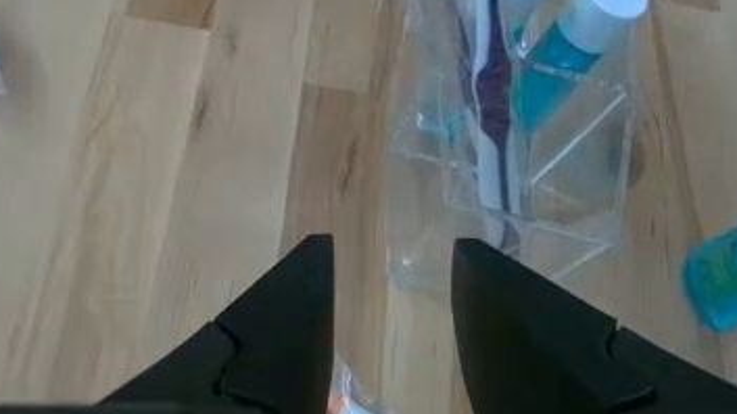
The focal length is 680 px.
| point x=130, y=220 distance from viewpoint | 26 cm |
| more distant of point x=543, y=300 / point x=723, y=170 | point x=723, y=170 |
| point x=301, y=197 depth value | 28 cm |
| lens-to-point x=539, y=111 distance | 27 cm |
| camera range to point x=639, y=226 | 31 cm |
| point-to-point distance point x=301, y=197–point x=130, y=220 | 7 cm |
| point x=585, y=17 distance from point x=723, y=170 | 14 cm |
